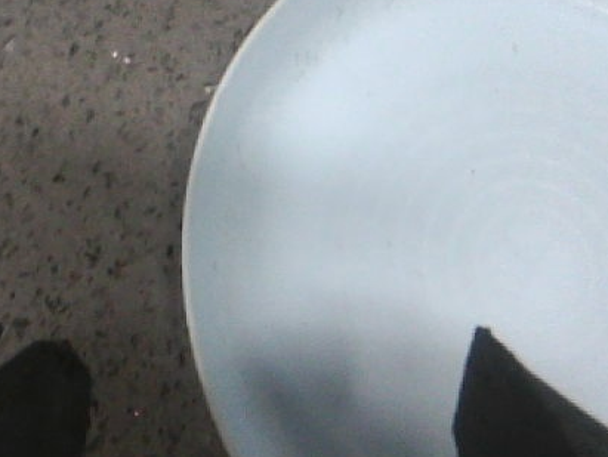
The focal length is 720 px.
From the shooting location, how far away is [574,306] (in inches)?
7.71

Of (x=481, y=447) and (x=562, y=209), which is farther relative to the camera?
(x=562, y=209)

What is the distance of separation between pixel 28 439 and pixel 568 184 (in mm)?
161

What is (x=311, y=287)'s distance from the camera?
0.602 ft

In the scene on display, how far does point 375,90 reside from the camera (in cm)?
20.2

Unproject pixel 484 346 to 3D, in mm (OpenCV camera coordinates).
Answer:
(28, 19, 115)

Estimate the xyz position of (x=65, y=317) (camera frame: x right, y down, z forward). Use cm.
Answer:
(-5.6, 2.1, 17.0)

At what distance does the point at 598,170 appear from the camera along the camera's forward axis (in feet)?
0.684

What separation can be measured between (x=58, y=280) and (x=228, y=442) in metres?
0.058

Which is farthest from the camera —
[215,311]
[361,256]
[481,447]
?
[361,256]

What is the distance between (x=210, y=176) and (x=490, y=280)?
0.261 ft

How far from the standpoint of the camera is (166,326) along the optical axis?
0.572 ft

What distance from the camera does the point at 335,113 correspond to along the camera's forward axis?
0.198 metres

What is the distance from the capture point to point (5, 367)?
100 mm

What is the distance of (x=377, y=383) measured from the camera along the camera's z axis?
18.0 centimetres

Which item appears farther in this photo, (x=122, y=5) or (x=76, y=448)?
(x=122, y=5)

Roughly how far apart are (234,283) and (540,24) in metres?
0.122

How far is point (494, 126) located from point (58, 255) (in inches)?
4.81

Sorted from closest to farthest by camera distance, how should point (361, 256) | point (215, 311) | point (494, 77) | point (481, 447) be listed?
point (481, 447)
point (215, 311)
point (361, 256)
point (494, 77)

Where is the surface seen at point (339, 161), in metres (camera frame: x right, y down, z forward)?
(0.009, -0.018, 0.194)

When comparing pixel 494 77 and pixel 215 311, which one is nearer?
pixel 215 311

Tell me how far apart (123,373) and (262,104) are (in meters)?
0.073

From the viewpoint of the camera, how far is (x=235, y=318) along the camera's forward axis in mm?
169
